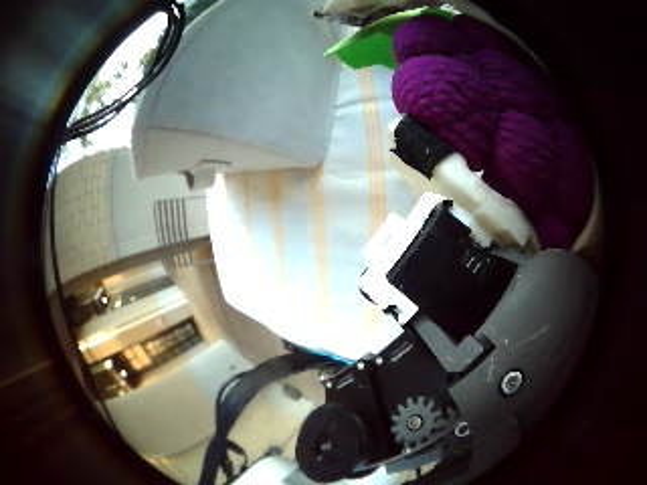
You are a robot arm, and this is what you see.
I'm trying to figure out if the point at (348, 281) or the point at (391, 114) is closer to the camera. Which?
point at (391, 114)

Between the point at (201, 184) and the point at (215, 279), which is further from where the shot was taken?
point at (215, 279)

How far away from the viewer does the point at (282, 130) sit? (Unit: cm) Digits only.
9.3

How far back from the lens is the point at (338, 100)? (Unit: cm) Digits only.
12.9

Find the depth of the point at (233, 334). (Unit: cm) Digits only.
245.0

